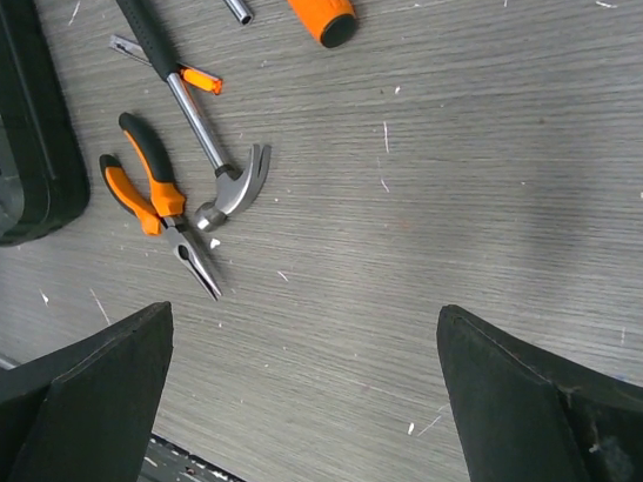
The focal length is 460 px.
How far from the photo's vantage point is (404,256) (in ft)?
0.855

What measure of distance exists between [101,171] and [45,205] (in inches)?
2.37

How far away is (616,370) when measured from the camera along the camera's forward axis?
21.2 centimetres

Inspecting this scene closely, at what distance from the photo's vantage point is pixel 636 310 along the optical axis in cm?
20.5

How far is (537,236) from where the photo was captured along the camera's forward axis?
0.222 m

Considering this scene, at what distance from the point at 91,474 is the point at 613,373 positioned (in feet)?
0.721

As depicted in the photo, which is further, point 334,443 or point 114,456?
point 334,443

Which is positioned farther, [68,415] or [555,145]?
[555,145]

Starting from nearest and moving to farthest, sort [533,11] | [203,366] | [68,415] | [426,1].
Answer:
[68,415], [533,11], [426,1], [203,366]

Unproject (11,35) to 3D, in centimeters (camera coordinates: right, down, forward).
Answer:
(-26.4, -17.5, 38.8)

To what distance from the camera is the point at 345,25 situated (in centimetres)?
25.4

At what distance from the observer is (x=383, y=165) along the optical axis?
0.259 metres

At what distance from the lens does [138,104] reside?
36.3 cm

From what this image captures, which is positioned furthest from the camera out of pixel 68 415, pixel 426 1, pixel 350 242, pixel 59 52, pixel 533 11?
pixel 59 52

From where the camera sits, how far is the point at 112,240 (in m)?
0.409

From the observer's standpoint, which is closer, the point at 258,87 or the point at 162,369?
the point at 162,369

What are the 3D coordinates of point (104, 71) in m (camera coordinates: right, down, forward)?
(-0.180, -0.141, 0.380)

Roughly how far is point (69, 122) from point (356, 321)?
32.3 centimetres

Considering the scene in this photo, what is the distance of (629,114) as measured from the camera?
0.645 ft

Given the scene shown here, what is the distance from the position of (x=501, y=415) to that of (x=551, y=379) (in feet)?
0.068

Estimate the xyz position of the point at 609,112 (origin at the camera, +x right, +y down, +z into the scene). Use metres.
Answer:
(0.123, -0.055, 0.200)

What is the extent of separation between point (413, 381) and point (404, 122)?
147 millimetres

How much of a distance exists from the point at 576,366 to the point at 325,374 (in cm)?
22.9
